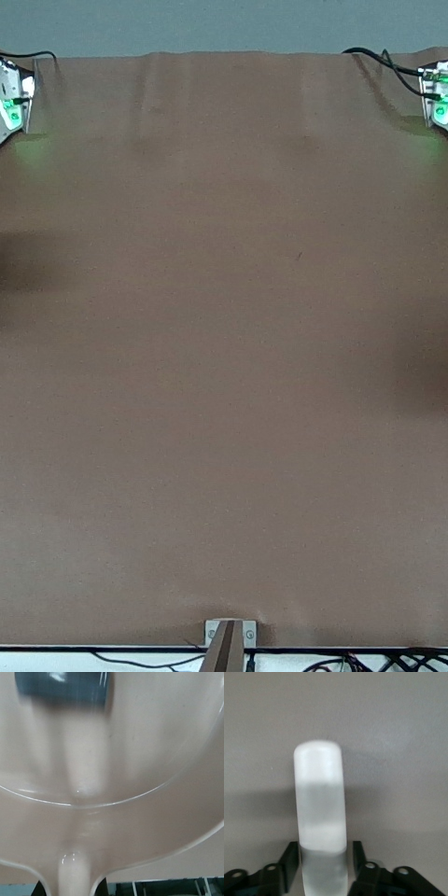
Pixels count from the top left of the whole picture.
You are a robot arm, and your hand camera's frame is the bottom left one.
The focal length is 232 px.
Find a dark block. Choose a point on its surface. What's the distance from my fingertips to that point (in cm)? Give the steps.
Where the fingertips would meet: pixel (72, 895), depth ≈ 16.4 cm
Dark block: pixel (62, 684), depth ≈ 15.5 cm
Ahead = object depth − fingertip depth = 15.5 − 16.4 = -0.9 cm
Right of the fingertips ≈ -0.6 cm
Down from the fingertips ≈ -14.6 cm
Distance = √(ahead² + right² + down²) = √((-0.9)² + (-0.6)² + (-14.6)²) = 14.6 cm
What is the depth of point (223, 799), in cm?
13.8
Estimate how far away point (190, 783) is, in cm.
16.2
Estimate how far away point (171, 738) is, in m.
0.169
